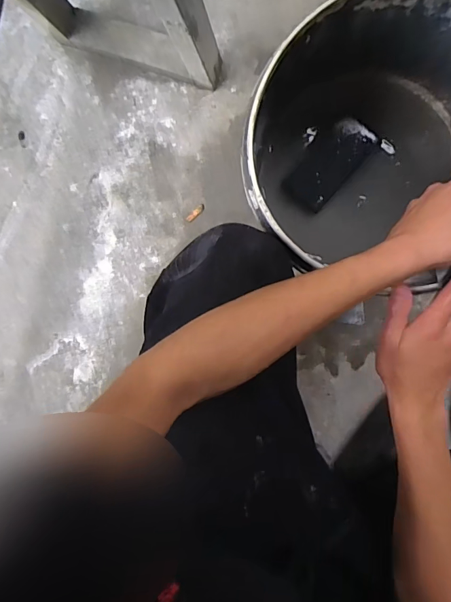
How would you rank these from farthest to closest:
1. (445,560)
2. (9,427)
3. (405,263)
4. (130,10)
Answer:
(9,427) > (130,10) > (445,560) > (405,263)

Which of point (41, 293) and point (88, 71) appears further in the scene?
point (41, 293)

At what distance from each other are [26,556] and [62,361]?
57.6 cm

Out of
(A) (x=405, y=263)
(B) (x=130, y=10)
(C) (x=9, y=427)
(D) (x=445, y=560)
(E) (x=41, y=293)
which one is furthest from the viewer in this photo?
(C) (x=9, y=427)

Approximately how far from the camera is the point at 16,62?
0.77 metres

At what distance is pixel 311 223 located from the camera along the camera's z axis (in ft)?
1.98

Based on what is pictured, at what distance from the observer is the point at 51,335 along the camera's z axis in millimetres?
854

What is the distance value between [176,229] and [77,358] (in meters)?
0.35

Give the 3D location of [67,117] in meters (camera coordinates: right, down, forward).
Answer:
(-0.303, -0.351, 0.779)

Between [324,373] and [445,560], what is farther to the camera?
[324,373]

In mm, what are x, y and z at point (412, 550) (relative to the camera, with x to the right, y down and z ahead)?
(186, 248, 402)

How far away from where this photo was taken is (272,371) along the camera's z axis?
438 millimetres

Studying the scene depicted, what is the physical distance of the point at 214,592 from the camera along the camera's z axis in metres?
0.41

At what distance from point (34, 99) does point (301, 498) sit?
82.3cm

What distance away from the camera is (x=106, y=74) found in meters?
0.75

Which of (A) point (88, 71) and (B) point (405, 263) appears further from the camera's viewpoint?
(A) point (88, 71)

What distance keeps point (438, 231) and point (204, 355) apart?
216 mm

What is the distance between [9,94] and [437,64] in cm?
73.6

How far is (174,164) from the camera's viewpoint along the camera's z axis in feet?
2.52

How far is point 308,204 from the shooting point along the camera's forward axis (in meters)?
0.60

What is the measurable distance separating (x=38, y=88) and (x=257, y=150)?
1.585 ft

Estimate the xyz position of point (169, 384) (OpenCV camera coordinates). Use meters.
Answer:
(-0.047, 0.070, 0.339)

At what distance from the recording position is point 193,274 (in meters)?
0.41
